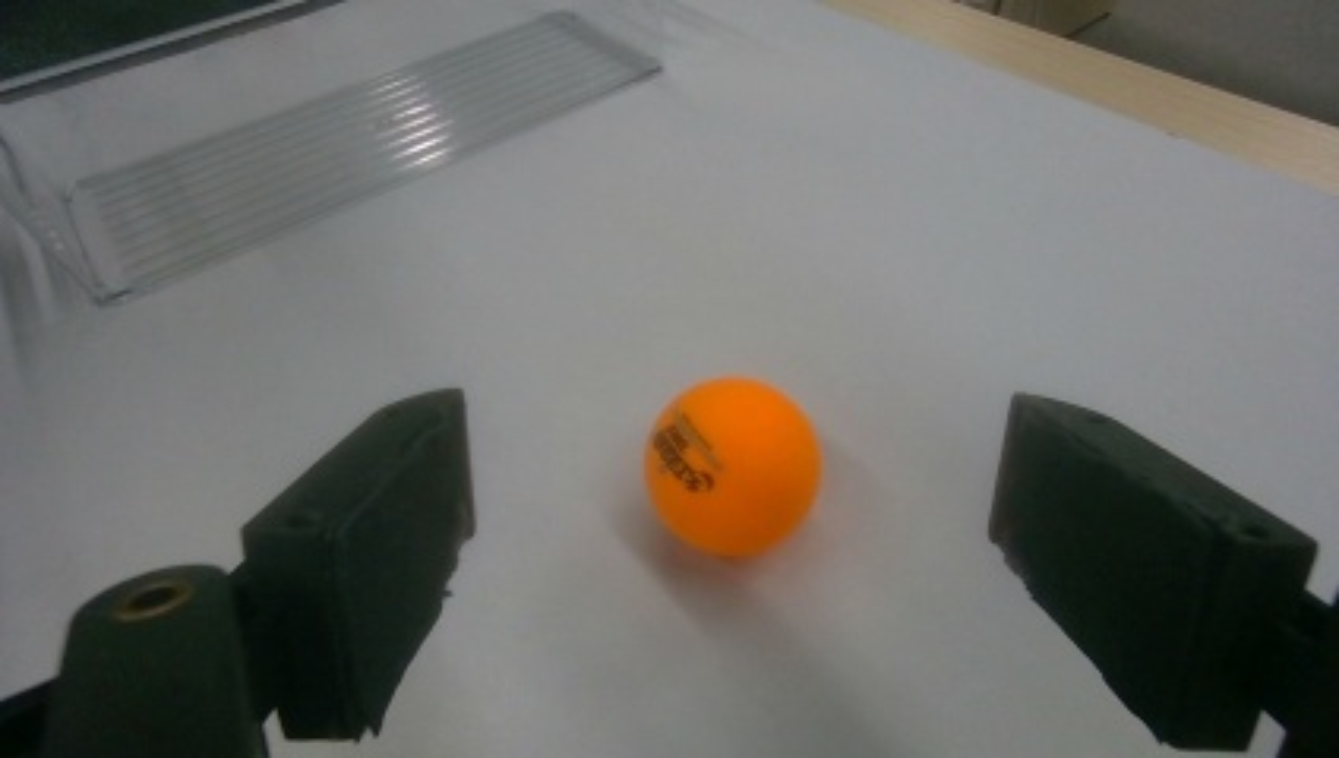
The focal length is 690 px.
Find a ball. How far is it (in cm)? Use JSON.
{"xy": [734, 465], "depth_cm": 14.0}
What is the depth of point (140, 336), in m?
0.227
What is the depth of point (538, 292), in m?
0.232
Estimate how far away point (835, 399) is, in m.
0.198
